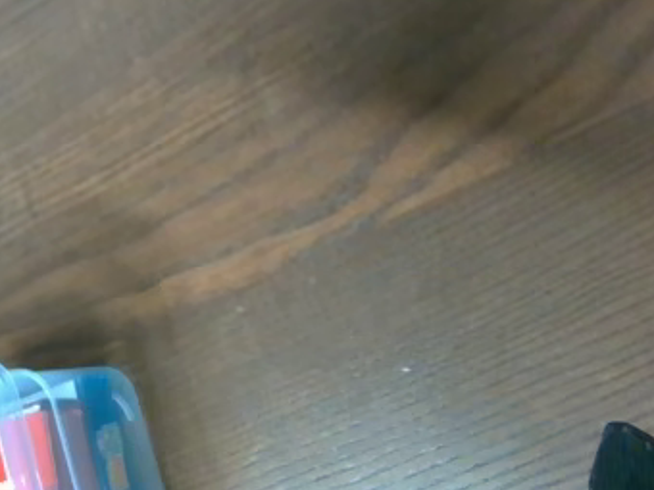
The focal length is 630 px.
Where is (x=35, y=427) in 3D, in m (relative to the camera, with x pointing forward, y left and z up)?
(0.239, 0.116, -0.073)

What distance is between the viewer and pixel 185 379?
294mm

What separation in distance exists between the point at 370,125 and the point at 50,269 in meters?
0.18

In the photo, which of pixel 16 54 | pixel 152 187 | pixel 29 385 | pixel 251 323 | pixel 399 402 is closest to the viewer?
pixel 29 385

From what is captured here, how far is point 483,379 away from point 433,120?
11.2 centimetres

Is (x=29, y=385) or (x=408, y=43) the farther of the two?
(x=408, y=43)

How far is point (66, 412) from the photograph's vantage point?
0.25 meters

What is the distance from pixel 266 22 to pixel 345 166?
84 millimetres

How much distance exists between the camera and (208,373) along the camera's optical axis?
29.2 centimetres

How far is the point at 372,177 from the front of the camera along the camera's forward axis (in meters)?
0.28

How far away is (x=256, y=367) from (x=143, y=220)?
94 mm

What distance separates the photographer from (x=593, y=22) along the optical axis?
26.3cm

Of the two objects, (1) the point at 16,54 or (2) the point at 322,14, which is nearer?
(2) the point at 322,14

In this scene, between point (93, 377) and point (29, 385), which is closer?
point (29, 385)

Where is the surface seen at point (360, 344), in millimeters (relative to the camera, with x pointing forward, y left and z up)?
(275, -14, -44)

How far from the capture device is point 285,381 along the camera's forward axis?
0.28m

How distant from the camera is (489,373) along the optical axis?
0.26m

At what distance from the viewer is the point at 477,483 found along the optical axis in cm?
25.7

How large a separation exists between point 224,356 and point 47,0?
0.22 m

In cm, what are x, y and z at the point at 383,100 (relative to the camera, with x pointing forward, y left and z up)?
(28.2, -2.5, 6.5)

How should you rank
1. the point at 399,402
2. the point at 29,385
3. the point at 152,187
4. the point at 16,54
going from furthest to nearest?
the point at 16,54
the point at 152,187
the point at 399,402
the point at 29,385

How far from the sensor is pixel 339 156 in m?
0.28

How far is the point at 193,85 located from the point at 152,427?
0.17 m
